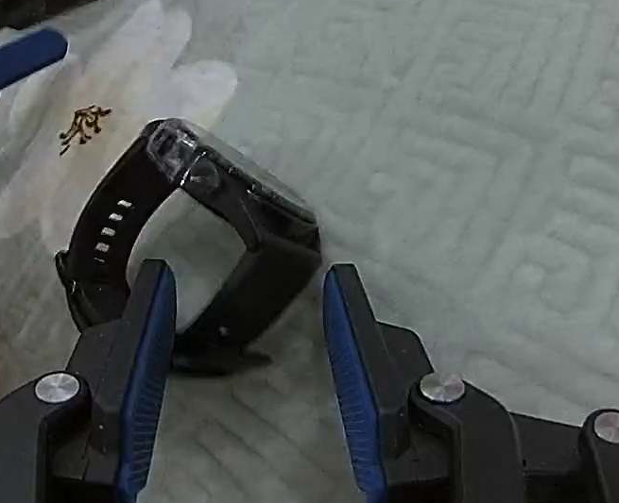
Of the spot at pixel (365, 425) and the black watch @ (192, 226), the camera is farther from the black watch @ (192, 226).
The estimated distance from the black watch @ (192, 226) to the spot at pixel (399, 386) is 103 millimetres.
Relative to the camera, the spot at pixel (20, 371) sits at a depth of 179 millimetres.
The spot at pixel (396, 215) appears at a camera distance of 143 millimetres.
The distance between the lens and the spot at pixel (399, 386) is 87 millimetres.
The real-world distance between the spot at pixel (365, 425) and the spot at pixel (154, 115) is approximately 160 millimetres.
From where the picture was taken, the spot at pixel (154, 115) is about 209 millimetres away.
